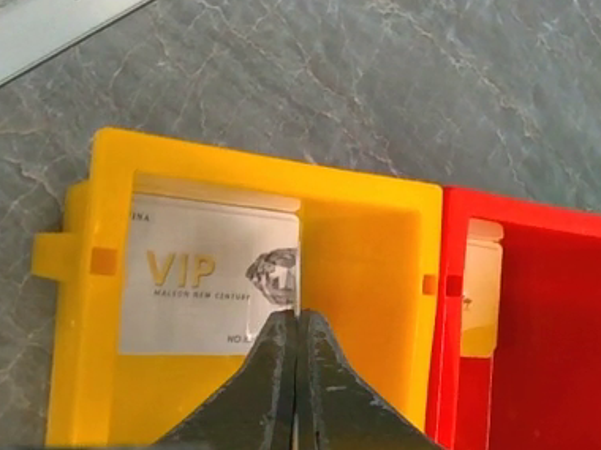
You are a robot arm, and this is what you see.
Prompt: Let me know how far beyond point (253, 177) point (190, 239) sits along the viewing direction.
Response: 5.3 cm

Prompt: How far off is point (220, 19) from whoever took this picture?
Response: 28.1 cm

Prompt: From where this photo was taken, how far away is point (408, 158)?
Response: 33.1 cm

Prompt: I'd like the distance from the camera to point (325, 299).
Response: 27.2 cm

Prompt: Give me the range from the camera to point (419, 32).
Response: 33.6 cm

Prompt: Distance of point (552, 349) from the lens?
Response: 32.2 cm

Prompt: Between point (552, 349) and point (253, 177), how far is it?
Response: 19.6 cm

